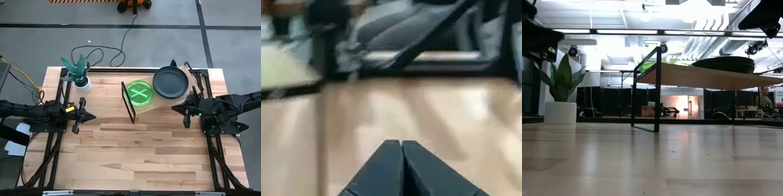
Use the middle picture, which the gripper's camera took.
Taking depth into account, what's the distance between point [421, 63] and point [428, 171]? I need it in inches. 27.9 in.
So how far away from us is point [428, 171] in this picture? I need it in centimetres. 8.4 cm.
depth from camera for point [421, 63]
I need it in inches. 31.0 in.
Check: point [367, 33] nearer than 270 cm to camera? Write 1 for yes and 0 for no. 1
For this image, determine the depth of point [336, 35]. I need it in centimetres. 72.6 cm.
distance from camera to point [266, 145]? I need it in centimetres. 49.2 cm.
